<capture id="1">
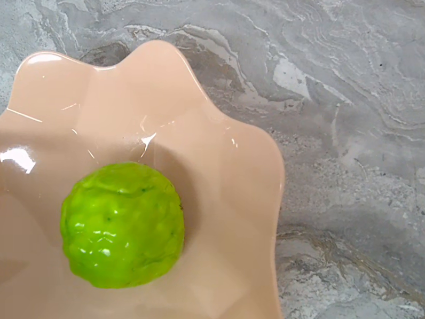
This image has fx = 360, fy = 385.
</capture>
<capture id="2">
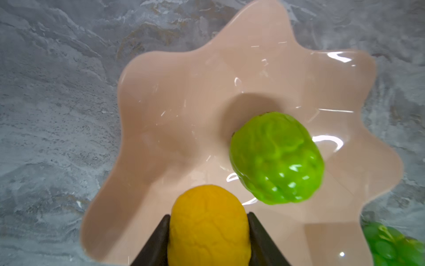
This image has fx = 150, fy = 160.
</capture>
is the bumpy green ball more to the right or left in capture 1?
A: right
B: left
B
